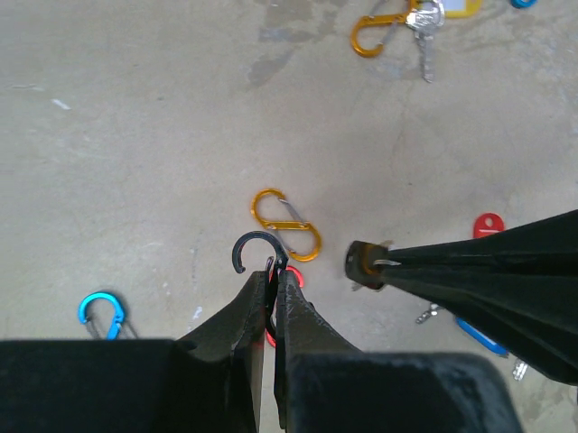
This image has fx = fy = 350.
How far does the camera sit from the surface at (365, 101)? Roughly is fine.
22 cm
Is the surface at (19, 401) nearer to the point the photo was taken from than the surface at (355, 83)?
Yes
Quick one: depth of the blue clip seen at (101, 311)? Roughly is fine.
20 cm
